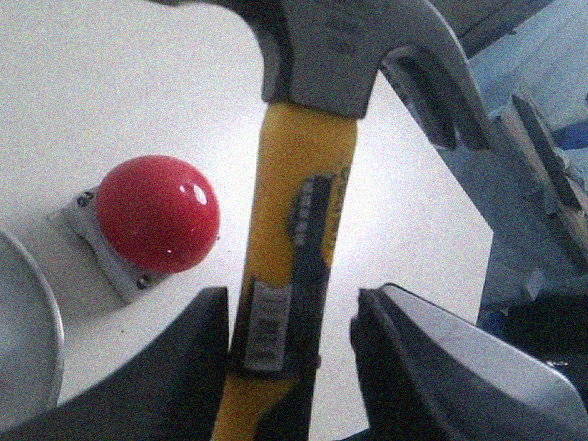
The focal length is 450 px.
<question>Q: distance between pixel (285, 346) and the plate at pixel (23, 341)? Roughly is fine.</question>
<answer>About 0.22 metres</answer>
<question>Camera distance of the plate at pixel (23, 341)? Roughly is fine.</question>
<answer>About 0.26 metres</answer>
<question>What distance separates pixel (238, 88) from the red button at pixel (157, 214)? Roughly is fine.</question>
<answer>About 0.27 metres</answer>
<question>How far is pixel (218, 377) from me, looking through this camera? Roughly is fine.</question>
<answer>About 0.10 metres</answer>
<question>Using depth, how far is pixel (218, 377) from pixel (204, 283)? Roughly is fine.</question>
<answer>About 0.27 metres</answer>
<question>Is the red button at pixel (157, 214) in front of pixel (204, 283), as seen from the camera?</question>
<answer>Yes</answer>
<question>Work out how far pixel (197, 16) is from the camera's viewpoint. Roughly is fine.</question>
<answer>About 0.53 metres</answer>
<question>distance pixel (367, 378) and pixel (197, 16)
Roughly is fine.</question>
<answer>About 0.51 metres</answer>
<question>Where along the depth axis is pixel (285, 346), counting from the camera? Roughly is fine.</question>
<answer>About 0.10 metres</answer>
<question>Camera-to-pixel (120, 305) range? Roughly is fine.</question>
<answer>About 0.32 metres</answer>
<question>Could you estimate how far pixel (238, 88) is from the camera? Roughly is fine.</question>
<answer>About 0.52 metres</answer>
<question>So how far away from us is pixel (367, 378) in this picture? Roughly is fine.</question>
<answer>About 0.11 metres</answer>
